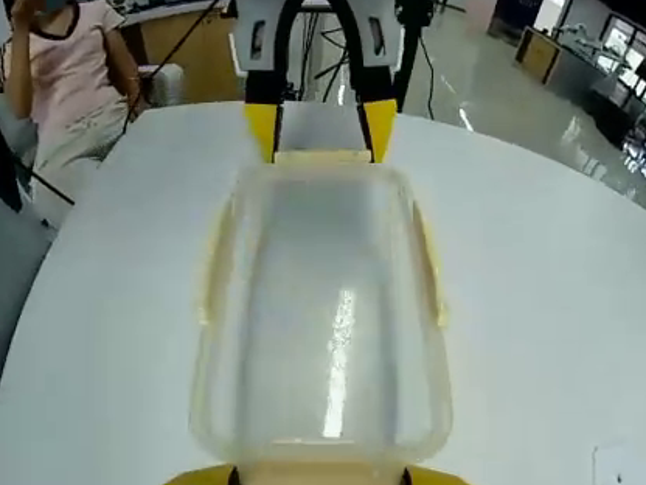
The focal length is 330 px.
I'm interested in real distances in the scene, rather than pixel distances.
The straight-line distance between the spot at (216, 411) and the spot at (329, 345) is 3.5 inches.
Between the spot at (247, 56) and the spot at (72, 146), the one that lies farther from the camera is the spot at (72, 146).
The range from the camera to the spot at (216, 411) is 7.2 inches.
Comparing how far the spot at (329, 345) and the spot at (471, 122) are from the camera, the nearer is the spot at (329, 345).
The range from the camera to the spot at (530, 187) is 15.6 inches.
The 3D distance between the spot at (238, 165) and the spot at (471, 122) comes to 93.1 inches.
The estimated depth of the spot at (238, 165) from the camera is 14.0 inches.
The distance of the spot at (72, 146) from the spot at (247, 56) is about 31.1 inches.
